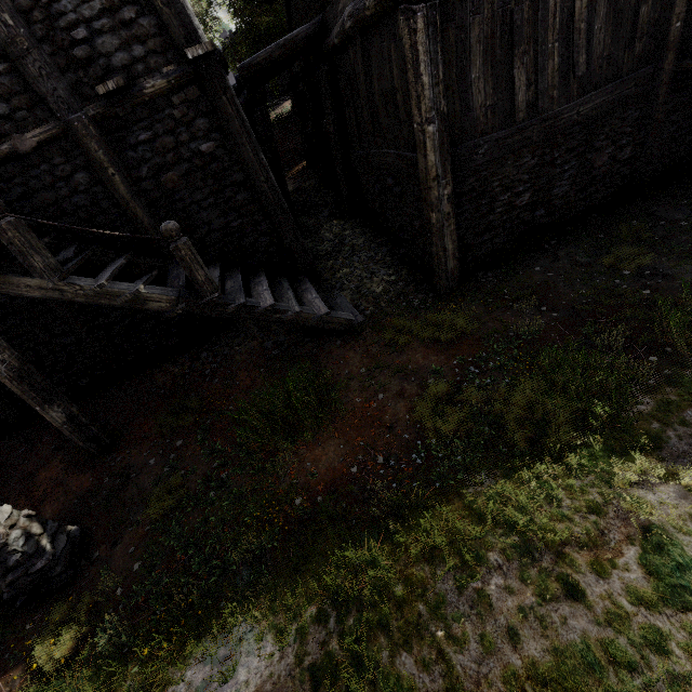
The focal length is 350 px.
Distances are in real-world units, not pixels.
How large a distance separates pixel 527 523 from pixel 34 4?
9.98m

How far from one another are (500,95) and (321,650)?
8.31m

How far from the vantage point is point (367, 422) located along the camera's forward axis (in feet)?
18.2

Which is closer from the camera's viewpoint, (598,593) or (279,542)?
(598,593)

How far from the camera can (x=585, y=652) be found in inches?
112

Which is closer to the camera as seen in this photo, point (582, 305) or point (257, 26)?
point (582, 305)

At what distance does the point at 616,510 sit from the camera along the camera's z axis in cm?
350

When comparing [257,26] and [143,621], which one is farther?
[257,26]

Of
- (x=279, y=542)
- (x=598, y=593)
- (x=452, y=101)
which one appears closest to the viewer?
(x=598, y=593)

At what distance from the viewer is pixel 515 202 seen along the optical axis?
7.07 meters

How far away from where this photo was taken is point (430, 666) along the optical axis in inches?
121

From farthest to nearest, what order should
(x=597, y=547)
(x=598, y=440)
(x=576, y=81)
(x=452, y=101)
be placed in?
(x=576, y=81) → (x=452, y=101) → (x=598, y=440) → (x=597, y=547)

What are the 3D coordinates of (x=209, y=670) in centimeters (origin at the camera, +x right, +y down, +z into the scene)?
(-140, 333, 355)

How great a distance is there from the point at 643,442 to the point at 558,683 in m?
2.56

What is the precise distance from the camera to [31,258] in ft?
16.7

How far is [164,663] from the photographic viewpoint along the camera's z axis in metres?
3.73

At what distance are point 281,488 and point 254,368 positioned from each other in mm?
3169

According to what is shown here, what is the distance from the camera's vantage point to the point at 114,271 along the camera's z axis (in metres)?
5.86

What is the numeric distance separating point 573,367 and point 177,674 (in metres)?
5.92

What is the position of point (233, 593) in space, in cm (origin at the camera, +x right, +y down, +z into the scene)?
(-136, 298, 417)

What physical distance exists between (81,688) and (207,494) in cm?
228

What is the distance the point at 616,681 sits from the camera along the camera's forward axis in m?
2.69

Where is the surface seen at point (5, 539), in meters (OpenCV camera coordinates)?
(-4.36, 2.47, 4.43)
